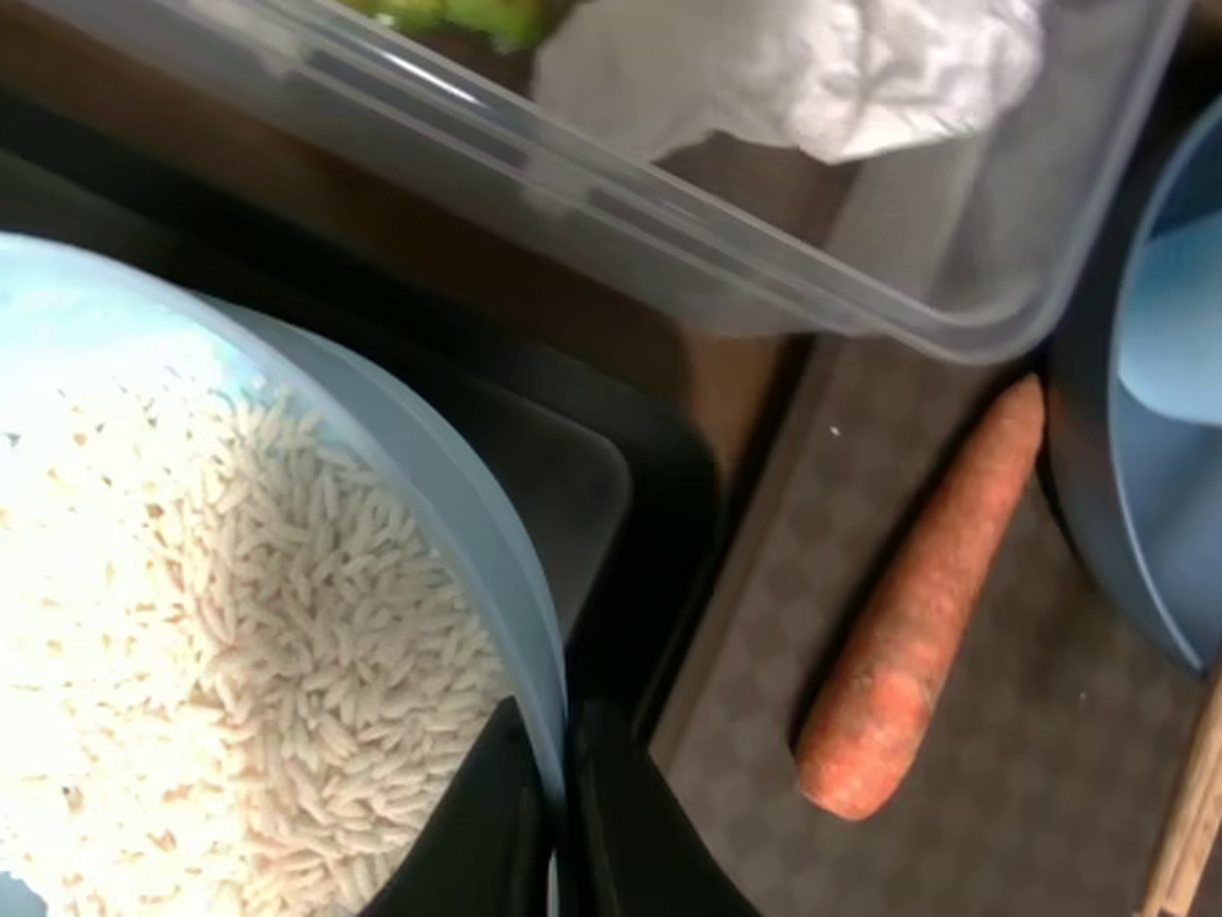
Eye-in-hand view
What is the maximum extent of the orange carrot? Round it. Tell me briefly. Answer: Approximately 0.13 meters.
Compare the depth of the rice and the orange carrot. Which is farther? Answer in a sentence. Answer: The farther one is the orange carrot.
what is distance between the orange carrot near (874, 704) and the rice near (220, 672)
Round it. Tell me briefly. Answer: Approximately 0.17 meters.
